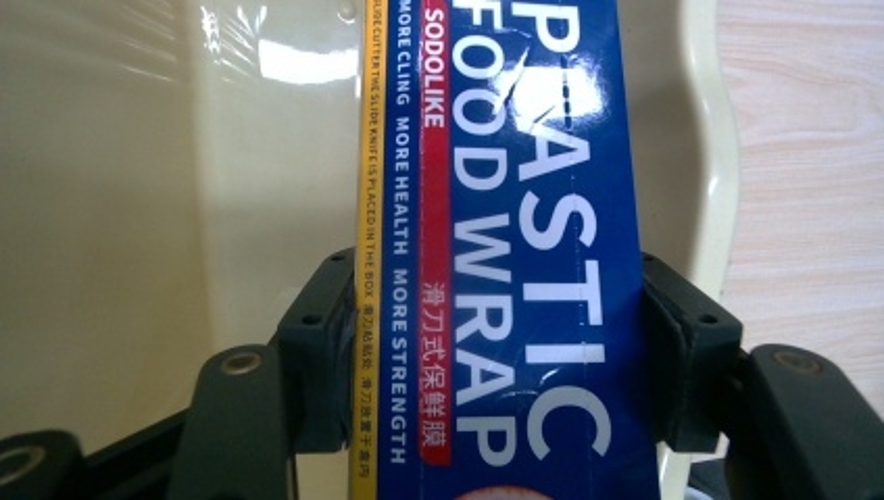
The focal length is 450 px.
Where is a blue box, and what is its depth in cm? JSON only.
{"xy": [499, 209], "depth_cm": 8.5}
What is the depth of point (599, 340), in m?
0.082
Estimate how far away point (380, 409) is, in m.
0.078
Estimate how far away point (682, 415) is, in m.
0.075
